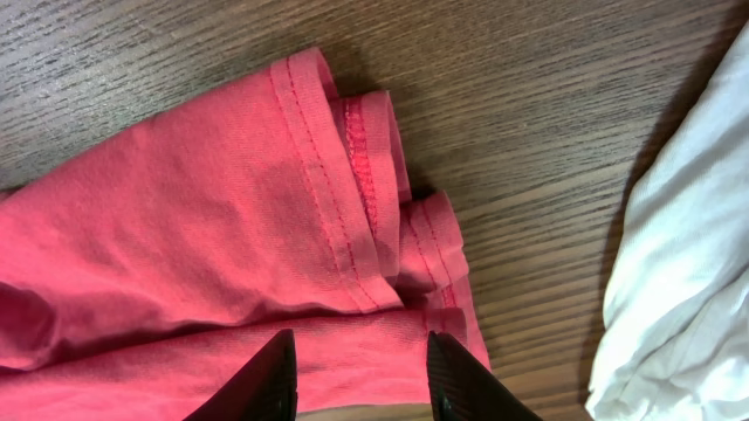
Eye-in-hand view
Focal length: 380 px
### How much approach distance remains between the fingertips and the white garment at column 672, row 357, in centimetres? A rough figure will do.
6 cm

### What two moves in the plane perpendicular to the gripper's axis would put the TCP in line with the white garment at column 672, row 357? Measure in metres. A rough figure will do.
0.14 m right, then 0.06 m down

